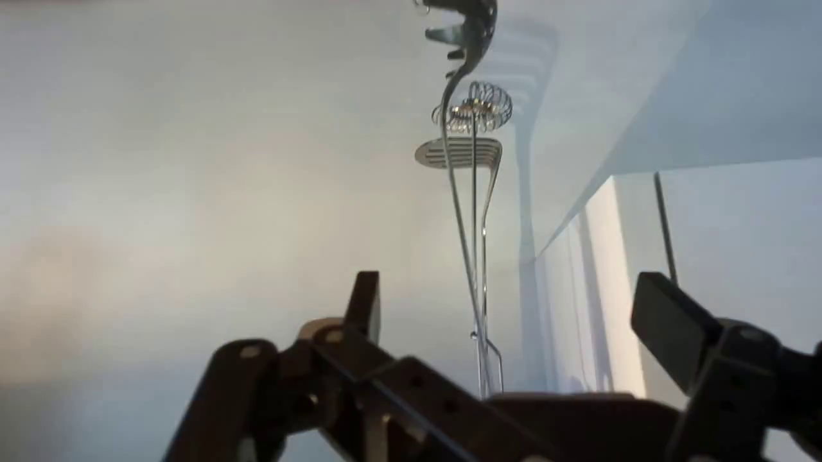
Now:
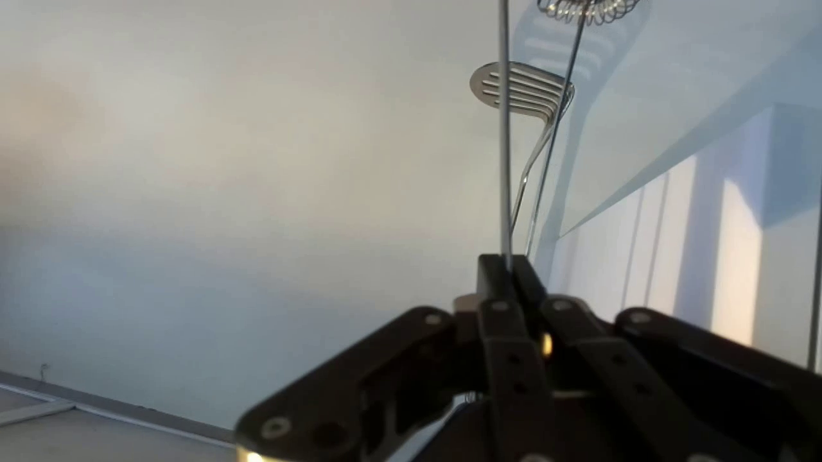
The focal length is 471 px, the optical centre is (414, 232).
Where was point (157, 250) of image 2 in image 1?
[188, 366]
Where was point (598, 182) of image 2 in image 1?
[555, 203]
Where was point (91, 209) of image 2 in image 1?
[122, 344]
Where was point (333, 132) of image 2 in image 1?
[314, 220]
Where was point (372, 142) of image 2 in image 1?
[349, 220]
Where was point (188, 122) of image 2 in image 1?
[187, 245]
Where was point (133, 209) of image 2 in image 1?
[158, 335]
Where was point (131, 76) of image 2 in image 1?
[129, 218]
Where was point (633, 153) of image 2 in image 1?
[579, 169]
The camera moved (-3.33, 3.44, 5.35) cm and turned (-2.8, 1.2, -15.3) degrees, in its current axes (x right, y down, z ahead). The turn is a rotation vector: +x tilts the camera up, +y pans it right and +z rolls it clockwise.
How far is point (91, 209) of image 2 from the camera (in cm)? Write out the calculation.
Match in image 1: (122, 344)
Lens distortion: small
Corrected for the turn = (122, 344) rotated by (2.8, -1.2, 15.3) degrees = (94, 239)
Disparity in y = 239 - 209 = 30 px
Pixels from centre = 239 - 232 = 7 px
Depth = (focal length * move down - pixels from centre * move ahead) / disparity = (471 * 3.44 - 7 * 5.35) / 30 = (1620.24 - 37.45) / 30 = 1582.79 / 30 = 52.8 cm
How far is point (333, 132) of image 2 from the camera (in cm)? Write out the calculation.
Match in image 1: (314, 220)
Lens distortion: small
Corrected for the turn = (314, 220) rotated by (2.8, -1.2, 15.3) degrees = (313, 170)
Disparity in y = 170 - 132 = 38 px
Pixels from centre = 170 - 232 = -62 px
Depth = (focal length * move down - pixels from centre * move ahead) / disparity = (471 * 3.44 - (-62) * 5.35) / 38 = (1620.24 - (-331.7)) / 38 = 1951.94 / 38 = 51.4 cm
